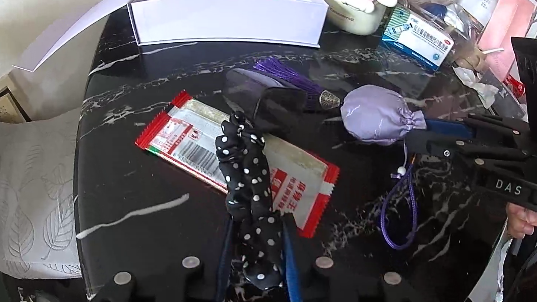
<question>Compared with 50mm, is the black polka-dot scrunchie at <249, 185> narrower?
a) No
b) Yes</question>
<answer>b) Yes</answer>
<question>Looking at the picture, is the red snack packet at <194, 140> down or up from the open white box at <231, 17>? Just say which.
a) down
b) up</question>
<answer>a) down</answer>
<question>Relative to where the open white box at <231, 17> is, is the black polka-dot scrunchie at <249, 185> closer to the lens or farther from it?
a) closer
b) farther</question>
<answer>a) closer</answer>
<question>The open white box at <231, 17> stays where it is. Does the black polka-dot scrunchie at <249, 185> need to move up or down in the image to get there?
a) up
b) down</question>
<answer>a) up</answer>
